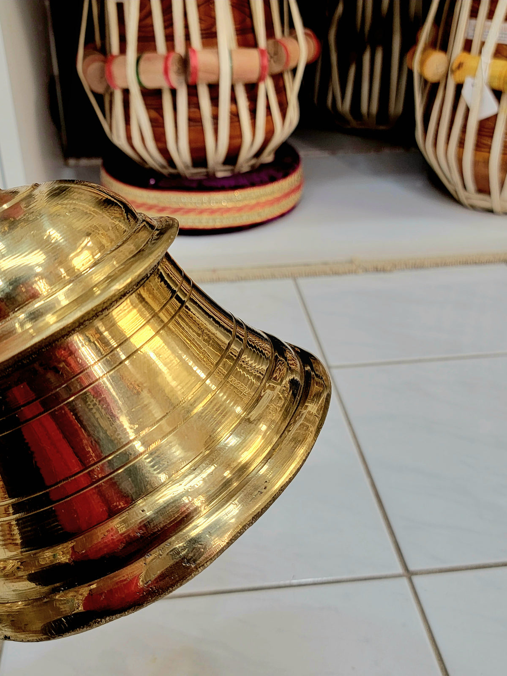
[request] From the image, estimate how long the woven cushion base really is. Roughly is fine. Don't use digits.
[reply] Twenty centimetres
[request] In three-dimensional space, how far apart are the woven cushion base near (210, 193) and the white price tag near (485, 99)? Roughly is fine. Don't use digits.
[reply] Twenty-seven centimetres
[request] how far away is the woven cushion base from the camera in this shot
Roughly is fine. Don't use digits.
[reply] Ninety-eight centimetres
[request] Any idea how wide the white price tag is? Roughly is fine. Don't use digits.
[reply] Three centimetres
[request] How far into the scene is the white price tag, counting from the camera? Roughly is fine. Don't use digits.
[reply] Ninety-five centimetres
